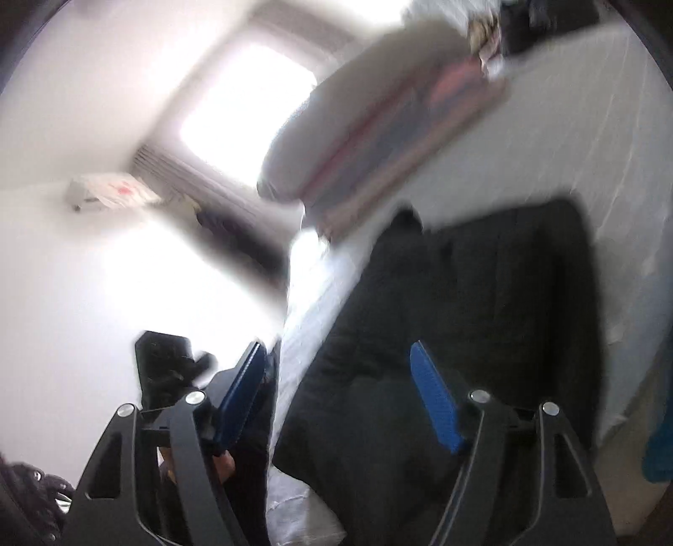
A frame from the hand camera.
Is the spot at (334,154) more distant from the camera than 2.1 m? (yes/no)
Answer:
no
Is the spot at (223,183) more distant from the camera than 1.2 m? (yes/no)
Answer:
yes
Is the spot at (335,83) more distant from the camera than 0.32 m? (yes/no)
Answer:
yes
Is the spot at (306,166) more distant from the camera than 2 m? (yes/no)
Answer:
no
